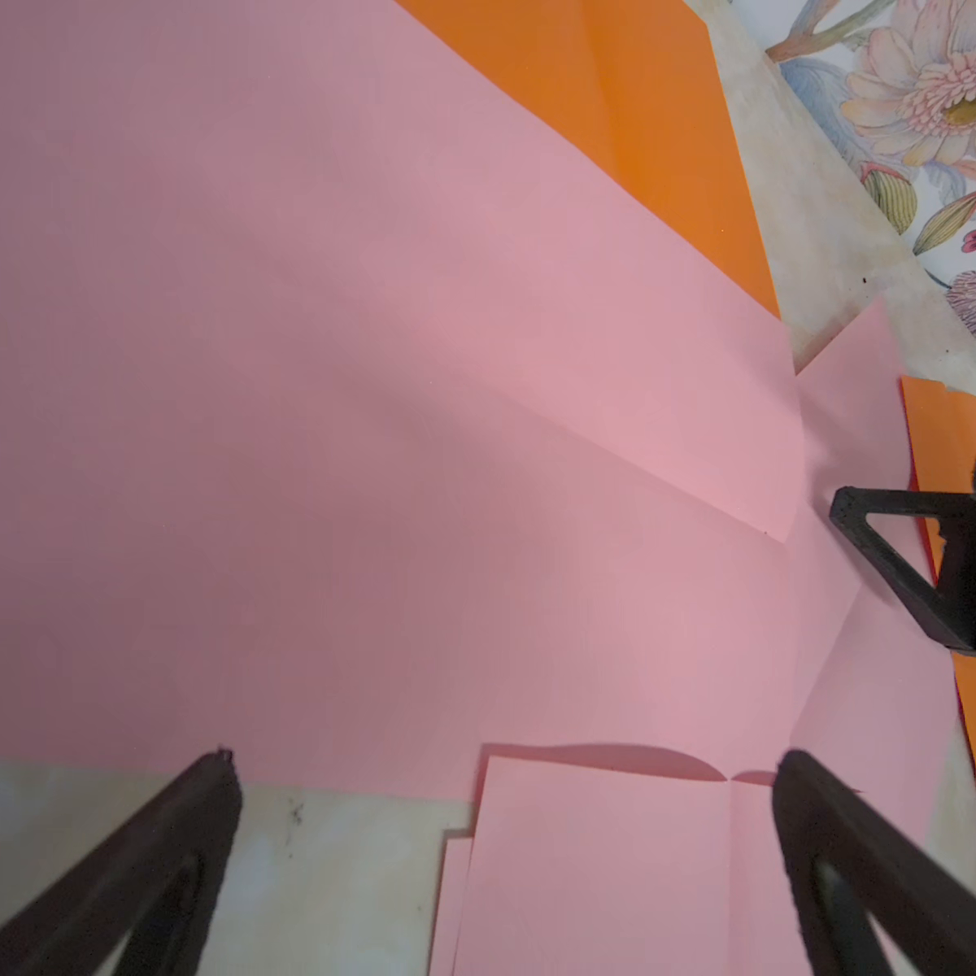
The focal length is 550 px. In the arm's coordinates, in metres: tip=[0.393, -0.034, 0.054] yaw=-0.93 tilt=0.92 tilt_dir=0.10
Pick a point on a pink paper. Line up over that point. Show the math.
Pink paper: pixel (263, 424)
Where the gripper would land: (401, 747)
Offset right in the picture ≈ -0.039 m
Offset up in the picture ≈ 0.069 m
Picture right, in the arm's axes = (cos(yaw), sin(yaw)) = (cos(-0.93), sin(-0.93)) = (0.598, -0.802)
Picture up, in the arm's axes = (-sin(yaw), cos(yaw)) = (0.802, 0.598)
Move = offset right · picture right + offset up · picture up = -0.039 · (0.598, -0.802) + 0.069 · (0.802, 0.598) = (0.032, 0.073) m
Goal = tip + move = (0.393, -0.034) + (0.032, 0.073) = (0.425, 0.039) m
Length of the move = √(0.032² + 0.073²) = 0.080 m
Lined up already (within 0.02 m)? 0.080 ≥ 0.02, so no
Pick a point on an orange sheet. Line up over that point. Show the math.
Orange sheet: pixel (609, 66)
Where the gripper would land: (401, 747)
Offset right in the picture ≈ 0.079 m
Offset up in the picture ≈ 0.247 m
Picture right, in the arm's axes = (cos(yaw), sin(yaw)) = (cos(-0.93), sin(-0.93)) = (0.598, -0.802)
Picture up, in the arm's axes = (-sin(yaw), cos(yaw)) = (0.802, 0.598)
Move = offset right · picture right + offset up · picture up = 0.079 · (0.598, -0.802) + 0.247 · (0.802, 0.598) = (0.245, 0.084) m
Goal = tip + move = (0.393, -0.034) + (0.245, 0.084) = (0.638, 0.050) m
Length of the move = √(0.245² + 0.084²) = 0.259 m
Lined up already (within 0.02 m)? 0.259 ≥ 0.02, so no
